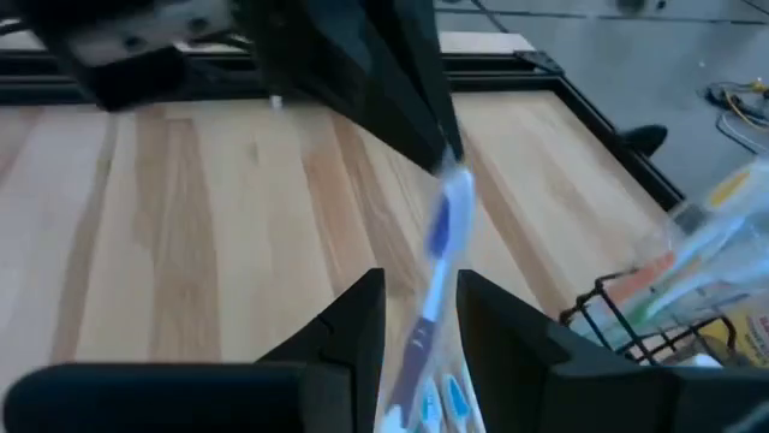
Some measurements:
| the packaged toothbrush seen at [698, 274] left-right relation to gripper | right |
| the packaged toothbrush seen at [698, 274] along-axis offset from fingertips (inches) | 2.5 |
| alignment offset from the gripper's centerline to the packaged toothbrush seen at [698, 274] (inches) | right by 5.3; down by 1.3 |
